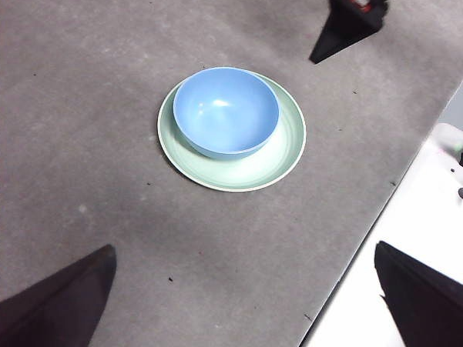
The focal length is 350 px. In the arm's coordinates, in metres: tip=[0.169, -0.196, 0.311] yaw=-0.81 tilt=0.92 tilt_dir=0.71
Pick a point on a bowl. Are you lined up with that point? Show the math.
Bowl: at (226, 111)
Going straight down, the gripper lands at: (228, 343)
Offset right in the picture ≈ -0.011 m
Offset up in the picture ≈ 0.296 m
Picture right, in the arm's axes = (cos(yaw), sin(yaw)) = (cos(-0.81), sin(-0.81)) = (0.689, -0.724)
Picture up, in the arm's axes = (-sin(yaw), cos(yaw)) = (0.724, 0.689)
Move = offset right * picture right + offset up * picture up = -0.011 * (0.689, -0.724) + 0.296 * (0.724, 0.689) = (0.207, 0.212) m
Goal = tip + move = (0.169, -0.196) + (0.207, 0.212) = (0.376, 0.016) m
Distance to move = sqrt(0.207^2 + 0.212^2) = 0.296 m
Lined up (within 0.02 m)? 0.296 >= 0.02, so no
